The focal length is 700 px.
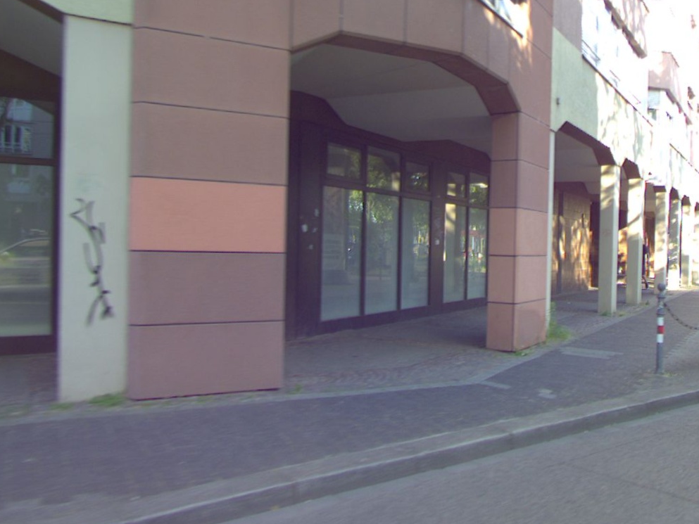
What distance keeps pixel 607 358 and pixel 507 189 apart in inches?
96.7

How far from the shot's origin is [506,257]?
9.14 meters

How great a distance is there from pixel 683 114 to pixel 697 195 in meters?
5.85

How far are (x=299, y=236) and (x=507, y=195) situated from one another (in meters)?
2.88

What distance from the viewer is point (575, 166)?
17.6 m

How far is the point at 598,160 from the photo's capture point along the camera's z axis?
1458 centimetres

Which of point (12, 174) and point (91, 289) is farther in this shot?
point (12, 174)

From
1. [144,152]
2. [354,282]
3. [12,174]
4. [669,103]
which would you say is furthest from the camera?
[669,103]

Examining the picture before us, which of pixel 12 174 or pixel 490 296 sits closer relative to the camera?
pixel 12 174

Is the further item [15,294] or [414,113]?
[414,113]

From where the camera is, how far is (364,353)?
8.64 m

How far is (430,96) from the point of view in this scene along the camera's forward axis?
9353 mm

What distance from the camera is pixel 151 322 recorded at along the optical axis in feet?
20.2

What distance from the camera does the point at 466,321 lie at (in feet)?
39.7

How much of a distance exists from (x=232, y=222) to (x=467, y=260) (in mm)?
8915

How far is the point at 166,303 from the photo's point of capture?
20.3 ft

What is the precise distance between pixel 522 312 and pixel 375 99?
3488mm

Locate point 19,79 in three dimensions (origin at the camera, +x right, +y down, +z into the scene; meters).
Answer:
(-3.73, -2.00, 8.27)

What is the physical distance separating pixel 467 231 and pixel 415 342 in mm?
5490

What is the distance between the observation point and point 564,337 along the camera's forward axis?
1036 centimetres

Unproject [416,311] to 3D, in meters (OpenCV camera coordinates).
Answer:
(1.23, 0.86, 12.64)

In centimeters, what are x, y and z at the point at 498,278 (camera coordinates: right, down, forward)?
(200, 21, 922)

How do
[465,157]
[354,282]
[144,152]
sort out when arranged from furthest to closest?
[465,157]
[354,282]
[144,152]
